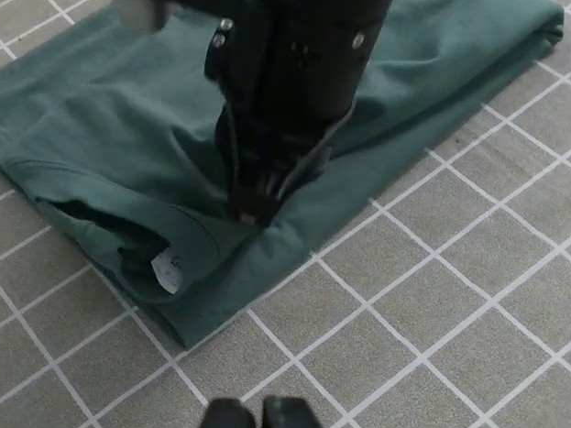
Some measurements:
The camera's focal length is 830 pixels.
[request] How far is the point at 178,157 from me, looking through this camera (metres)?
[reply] 0.452 metres.
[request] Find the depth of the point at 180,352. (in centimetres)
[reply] 41.8 centimetres.
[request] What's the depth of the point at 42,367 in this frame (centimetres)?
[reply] 41.9 centimetres.
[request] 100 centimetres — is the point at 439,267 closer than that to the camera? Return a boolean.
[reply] True
